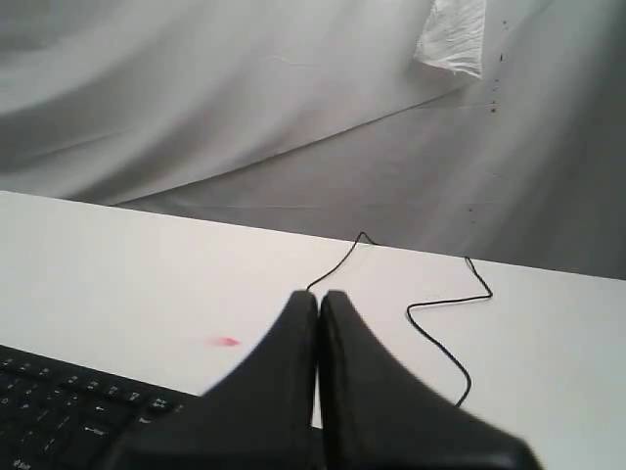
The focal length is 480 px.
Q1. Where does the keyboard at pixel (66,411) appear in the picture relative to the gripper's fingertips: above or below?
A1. In the picture, the keyboard at pixel (66,411) is below the gripper's fingertips.

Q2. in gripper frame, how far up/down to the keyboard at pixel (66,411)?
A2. Move 18.7cm down.

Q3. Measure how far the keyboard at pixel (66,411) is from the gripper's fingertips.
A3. That's about 32.1cm.

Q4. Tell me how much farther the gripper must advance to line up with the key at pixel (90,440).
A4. Around 16.1cm forward.

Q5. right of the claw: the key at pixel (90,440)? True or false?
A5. False.

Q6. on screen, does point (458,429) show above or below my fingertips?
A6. Point (458,429) appears below the fingertips in the 2D image.

